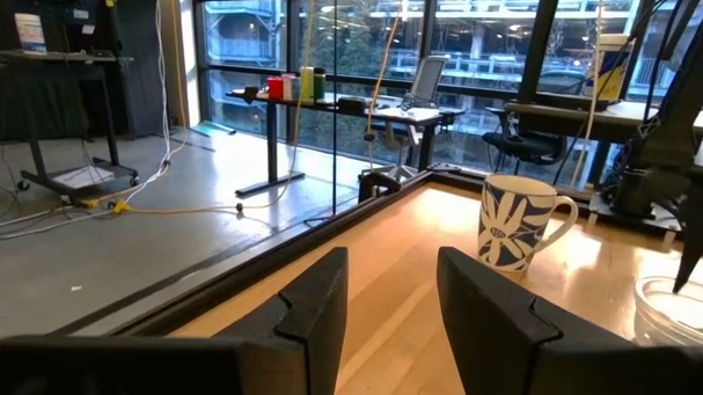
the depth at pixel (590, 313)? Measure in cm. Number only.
41.3

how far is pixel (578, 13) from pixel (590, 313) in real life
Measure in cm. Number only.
294.2

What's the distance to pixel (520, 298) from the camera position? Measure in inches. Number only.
2.9

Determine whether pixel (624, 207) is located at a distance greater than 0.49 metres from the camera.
Yes

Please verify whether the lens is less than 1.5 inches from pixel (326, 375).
No

